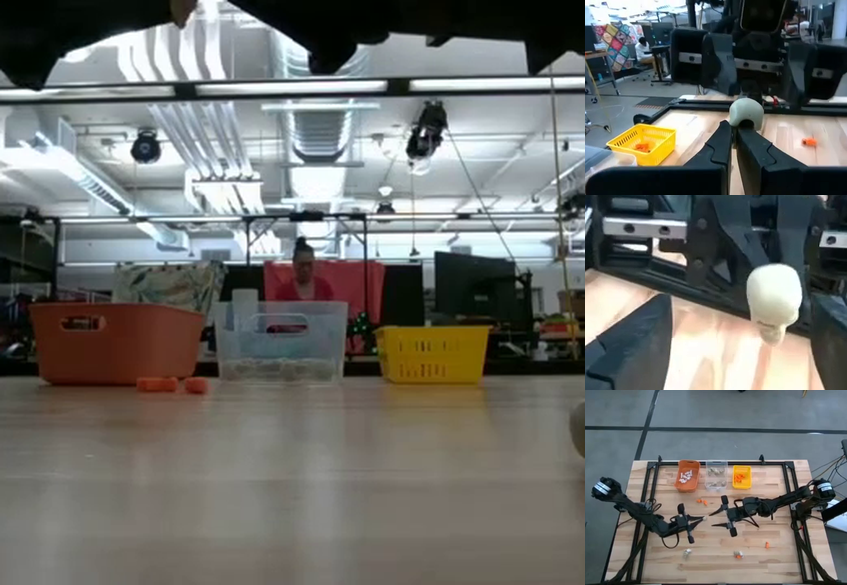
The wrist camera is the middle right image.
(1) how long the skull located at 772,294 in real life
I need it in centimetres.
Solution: 3.5cm
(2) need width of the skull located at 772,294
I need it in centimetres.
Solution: 2.1cm
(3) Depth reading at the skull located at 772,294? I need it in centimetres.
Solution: 13.2cm
